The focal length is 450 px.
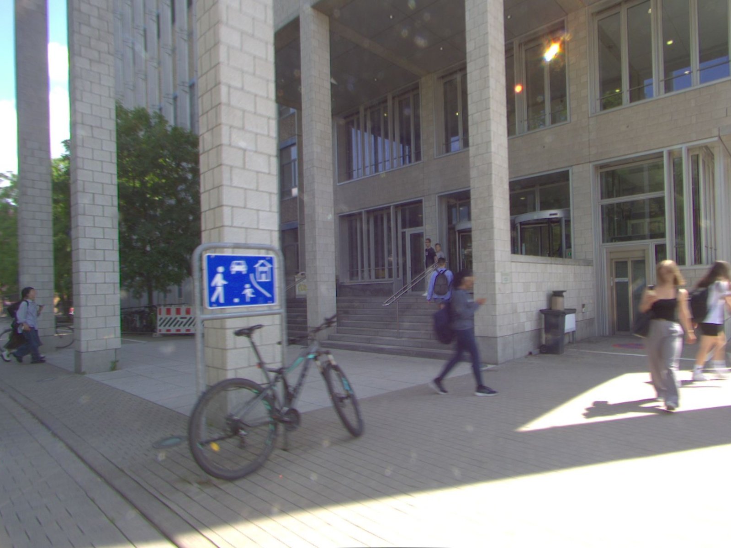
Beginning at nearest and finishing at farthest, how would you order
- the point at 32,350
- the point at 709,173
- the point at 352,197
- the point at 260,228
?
the point at 260,228
the point at 32,350
the point at 709,173
the point at 352,197

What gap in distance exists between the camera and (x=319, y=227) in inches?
485

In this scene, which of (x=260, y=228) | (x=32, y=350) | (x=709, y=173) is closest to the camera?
(x=260, y=228)

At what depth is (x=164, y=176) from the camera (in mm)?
17250

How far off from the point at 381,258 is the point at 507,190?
1075cm

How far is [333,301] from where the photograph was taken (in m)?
12.6

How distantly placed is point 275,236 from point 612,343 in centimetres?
929

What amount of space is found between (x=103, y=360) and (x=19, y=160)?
753 centimetres

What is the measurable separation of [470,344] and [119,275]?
6.95m

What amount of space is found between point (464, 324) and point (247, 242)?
2.79 metres

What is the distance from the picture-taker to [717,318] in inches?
233

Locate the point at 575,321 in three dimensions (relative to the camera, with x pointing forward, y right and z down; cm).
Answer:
(1075, 519, 111)

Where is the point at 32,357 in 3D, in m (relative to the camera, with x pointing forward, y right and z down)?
(10.46, -7.41, 1.80)

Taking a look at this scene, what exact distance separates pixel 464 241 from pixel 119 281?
11594 mm

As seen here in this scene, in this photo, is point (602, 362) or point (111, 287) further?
point (111, 287)

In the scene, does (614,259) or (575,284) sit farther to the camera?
(614,259)

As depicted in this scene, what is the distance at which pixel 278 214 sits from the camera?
5002mm

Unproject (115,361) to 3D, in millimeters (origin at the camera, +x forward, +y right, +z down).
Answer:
(8814, -4741, 1611)

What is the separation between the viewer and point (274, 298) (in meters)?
3.99

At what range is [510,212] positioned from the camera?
8.88 m

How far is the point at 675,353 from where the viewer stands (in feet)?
15.6

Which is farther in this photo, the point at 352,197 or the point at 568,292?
the point at 352,197

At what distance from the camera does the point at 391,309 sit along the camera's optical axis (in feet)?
41.3
